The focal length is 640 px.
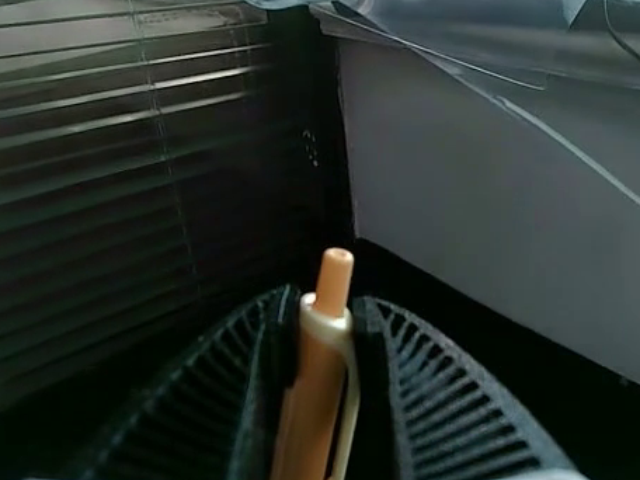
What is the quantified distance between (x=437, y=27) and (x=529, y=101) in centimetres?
9.2

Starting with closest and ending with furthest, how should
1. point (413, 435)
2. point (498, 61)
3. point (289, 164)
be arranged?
1. point (413, 435)
2. point (498, 61)
3. point (289, 164)

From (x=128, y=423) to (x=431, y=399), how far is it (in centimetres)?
4.4

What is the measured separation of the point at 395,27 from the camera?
52.1 centimetres

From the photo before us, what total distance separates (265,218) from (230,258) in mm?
56

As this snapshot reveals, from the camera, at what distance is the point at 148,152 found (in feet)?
1.87

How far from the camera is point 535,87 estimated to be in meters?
0.46

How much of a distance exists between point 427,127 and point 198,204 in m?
0.23

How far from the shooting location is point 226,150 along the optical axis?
24.23 inches

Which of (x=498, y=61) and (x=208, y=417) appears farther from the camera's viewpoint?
(x=498, y=61)

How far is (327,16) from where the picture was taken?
0.60 metres

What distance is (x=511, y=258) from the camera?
59.0 cm

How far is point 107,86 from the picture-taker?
1.731 ft

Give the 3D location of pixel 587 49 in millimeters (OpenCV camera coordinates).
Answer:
(174, -124, 402)

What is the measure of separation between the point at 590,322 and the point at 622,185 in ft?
0.46

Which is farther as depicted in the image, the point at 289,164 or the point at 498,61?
the point at 289,164

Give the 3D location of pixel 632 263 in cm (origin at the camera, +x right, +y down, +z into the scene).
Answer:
(23.7, 1.8, 47.7)

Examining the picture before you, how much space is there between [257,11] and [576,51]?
0.30 metres

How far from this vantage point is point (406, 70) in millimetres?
599

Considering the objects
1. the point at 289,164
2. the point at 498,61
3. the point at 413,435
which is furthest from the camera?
the point at 289,164

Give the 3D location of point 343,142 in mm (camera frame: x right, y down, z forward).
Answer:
(26, -109, 709)

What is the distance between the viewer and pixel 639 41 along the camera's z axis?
371 millimetres

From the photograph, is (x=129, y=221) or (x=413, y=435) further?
(x=129, y=221)
